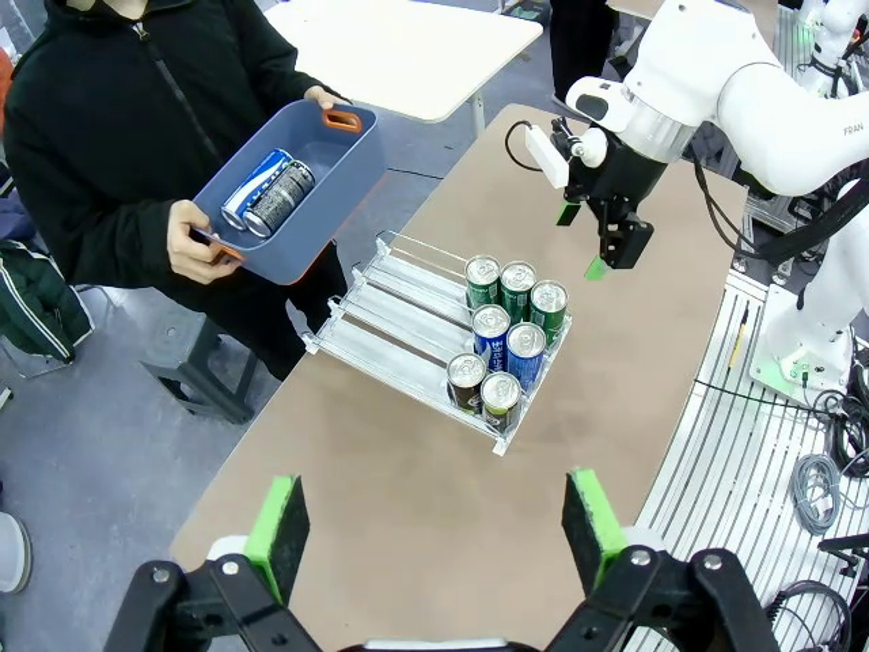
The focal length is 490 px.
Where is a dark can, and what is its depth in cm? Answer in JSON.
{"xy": [466, 370], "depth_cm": 63.8}
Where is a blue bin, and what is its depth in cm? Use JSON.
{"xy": [350, 175], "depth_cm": 65.7}
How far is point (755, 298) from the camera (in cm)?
91.6
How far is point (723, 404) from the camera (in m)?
0.816
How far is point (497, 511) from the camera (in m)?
0.663
